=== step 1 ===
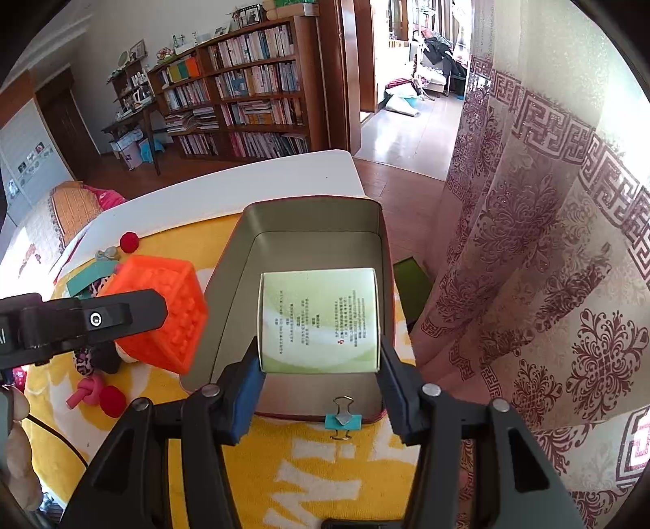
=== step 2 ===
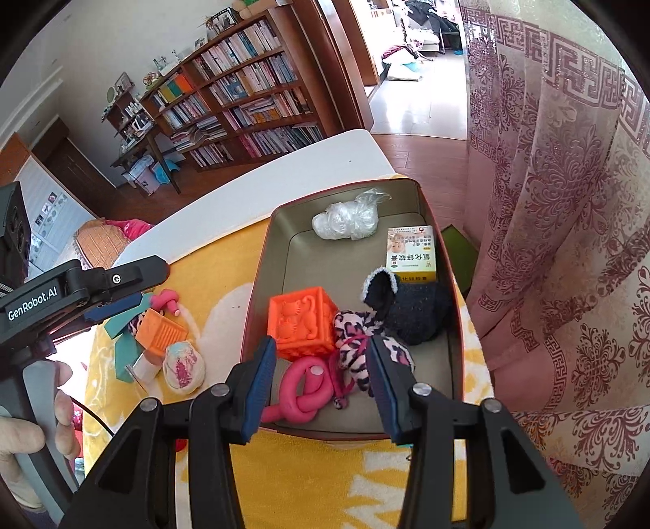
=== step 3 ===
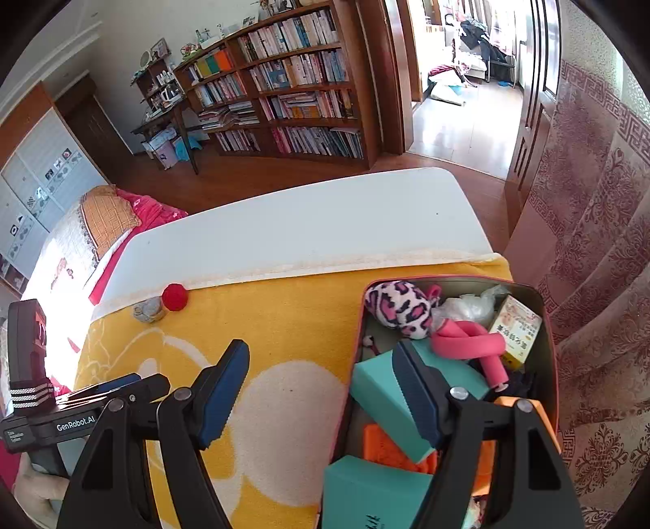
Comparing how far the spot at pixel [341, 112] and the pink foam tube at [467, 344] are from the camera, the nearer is the pink foam tube at [467, 344].
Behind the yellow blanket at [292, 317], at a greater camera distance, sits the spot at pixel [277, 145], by 1492 millimetres.
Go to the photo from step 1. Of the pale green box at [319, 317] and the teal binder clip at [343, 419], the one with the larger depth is the teal binder clip.
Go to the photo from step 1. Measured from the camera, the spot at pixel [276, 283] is 108 millimetres away.
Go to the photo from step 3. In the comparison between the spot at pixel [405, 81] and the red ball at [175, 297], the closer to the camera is the red ball at [175, 297].
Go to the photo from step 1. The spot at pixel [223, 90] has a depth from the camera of 1368 millimetres.
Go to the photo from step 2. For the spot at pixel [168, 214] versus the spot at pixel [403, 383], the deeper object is the spot at pixel [168, 214].
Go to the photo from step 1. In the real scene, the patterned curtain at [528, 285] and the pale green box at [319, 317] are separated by 267 millimetres, point to point.
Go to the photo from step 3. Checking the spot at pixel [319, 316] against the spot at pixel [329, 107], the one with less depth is the spot at pixel [319, 316].
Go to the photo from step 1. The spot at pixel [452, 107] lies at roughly 2594 millimetres from the camera.
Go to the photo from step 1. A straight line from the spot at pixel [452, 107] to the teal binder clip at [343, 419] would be 4004 millimetres long.
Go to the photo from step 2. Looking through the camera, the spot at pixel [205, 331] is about 316 millimetres away.
